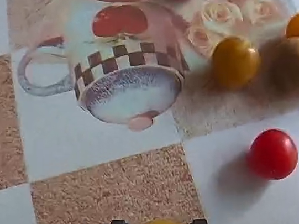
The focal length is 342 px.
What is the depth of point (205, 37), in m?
0.157
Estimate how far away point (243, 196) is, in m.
0.137
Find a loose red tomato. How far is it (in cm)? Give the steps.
Position in the image: (273, 152)
Edge pixels: (263, 179), (284, 131)
Span in pixels = √((284 − 263)² + (179 − 131)²) = 52 px
Actual span ≈ 2.1 cm
Distance from the camera = focal length × actual span ÷ span in pixels = 342 × 2.1 ÷ 52 = 13.8 cm
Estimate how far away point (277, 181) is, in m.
0.140
